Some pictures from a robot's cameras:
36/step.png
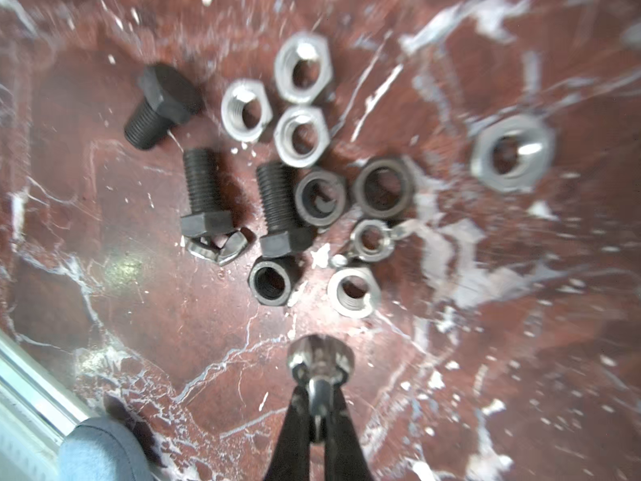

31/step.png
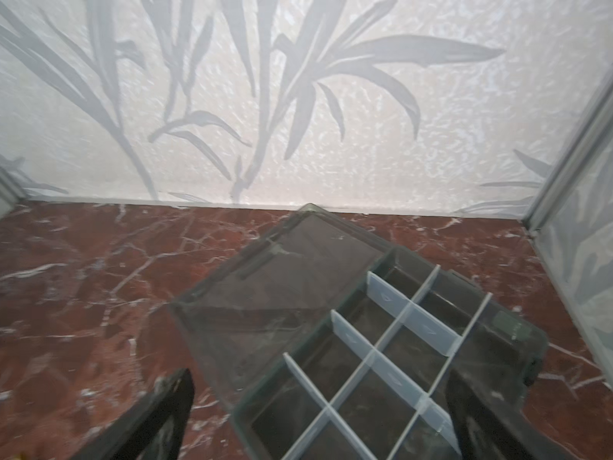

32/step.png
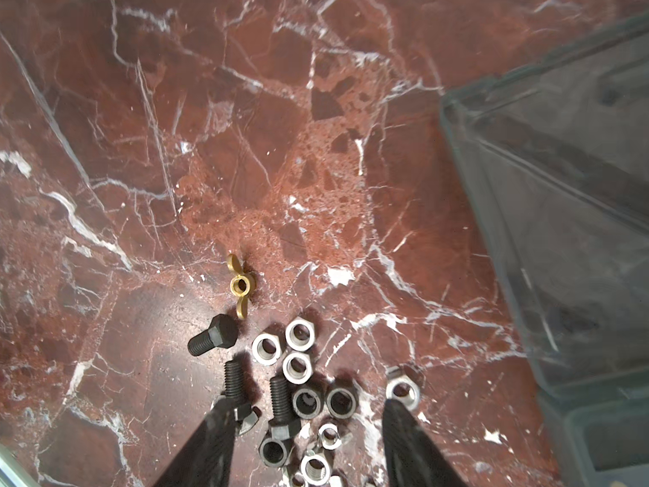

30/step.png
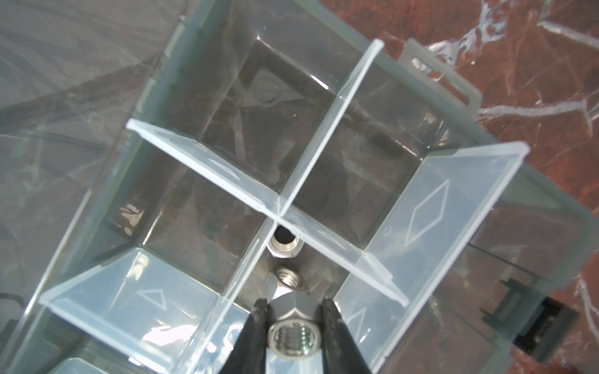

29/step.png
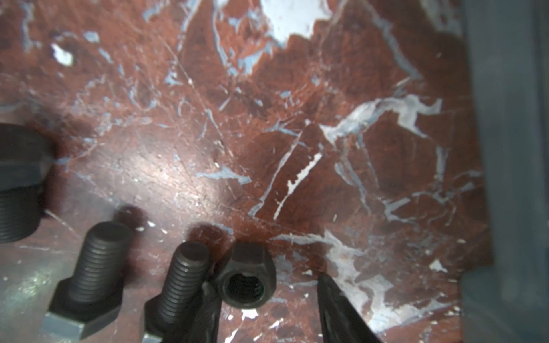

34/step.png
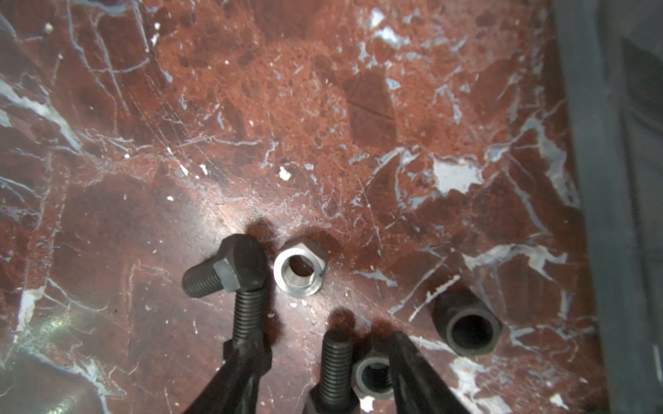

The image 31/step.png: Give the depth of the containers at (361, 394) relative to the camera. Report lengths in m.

0.292 m

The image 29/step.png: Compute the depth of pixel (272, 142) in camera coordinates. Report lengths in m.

0.074 m

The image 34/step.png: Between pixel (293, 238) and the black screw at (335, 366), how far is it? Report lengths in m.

0.061 m

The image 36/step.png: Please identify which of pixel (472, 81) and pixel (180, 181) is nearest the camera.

pixel (472, 81)

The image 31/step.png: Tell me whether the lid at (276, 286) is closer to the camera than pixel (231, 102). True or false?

true

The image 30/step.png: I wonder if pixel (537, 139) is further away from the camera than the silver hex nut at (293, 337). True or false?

true

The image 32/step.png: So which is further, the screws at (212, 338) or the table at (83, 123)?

the table

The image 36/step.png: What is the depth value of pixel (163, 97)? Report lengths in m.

0.118 m

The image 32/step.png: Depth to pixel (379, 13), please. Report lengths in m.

0.240 m

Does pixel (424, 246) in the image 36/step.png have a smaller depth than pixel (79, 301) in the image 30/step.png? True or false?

false

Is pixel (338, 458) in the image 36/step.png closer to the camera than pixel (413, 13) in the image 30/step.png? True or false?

true

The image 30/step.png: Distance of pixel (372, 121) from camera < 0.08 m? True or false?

false

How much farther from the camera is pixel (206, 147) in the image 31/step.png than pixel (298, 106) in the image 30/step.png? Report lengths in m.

0.404 m

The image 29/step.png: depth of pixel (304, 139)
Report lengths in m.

0.074 m

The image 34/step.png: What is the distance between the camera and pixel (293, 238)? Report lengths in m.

0.120 m

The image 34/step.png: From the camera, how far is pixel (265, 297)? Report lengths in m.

0.119 m

